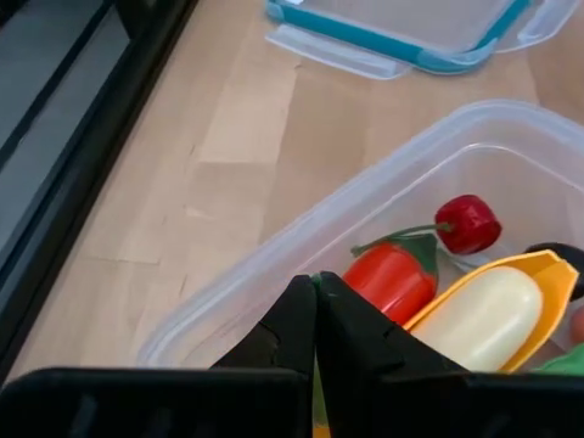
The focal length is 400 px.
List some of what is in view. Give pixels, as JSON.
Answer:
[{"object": "container wall", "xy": [252, 286]}]

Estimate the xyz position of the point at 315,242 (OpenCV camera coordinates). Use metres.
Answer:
(0.009, 0.009, 0.146)

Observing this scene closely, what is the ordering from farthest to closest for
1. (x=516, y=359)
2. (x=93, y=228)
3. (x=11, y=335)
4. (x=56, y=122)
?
(x=56, y=122)
(x=93, y=228)
(x=11, y=335)
(x=516, y=359)

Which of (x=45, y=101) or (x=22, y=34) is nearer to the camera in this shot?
(x=45, y=101)

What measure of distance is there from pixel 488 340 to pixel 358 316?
0.248 feet

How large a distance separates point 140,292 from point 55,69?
6.626ft

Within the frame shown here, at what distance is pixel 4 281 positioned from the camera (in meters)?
0.178

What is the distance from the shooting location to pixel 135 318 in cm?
17.6

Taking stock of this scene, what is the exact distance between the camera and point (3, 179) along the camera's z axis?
1441 millimetres

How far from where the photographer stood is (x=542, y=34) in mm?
250

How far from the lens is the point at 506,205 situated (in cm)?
16.3

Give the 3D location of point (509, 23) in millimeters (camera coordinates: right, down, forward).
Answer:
(135, -122, 250)

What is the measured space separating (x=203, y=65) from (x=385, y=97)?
5.11 inches

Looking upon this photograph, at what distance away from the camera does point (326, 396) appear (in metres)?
0.087

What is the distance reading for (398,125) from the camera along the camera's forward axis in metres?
0.224

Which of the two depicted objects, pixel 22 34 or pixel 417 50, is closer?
pixel 417 50

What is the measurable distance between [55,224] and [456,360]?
0.625 feet

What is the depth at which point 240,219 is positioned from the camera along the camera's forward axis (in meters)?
0.200
